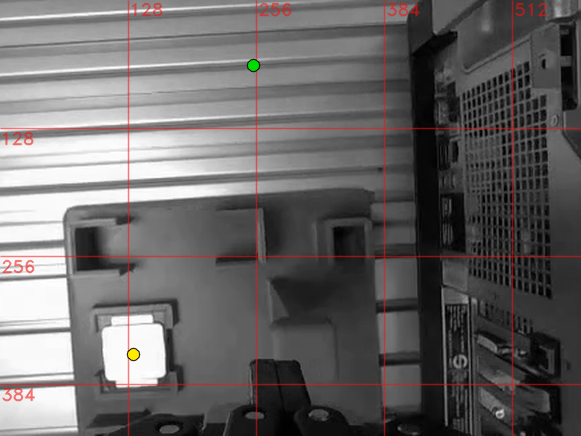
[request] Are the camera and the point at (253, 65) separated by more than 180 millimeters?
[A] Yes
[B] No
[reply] A
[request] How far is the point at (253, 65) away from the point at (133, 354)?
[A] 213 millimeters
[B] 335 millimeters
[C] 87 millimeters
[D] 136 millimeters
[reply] A
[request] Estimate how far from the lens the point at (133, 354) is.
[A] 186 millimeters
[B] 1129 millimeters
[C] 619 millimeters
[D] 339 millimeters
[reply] D
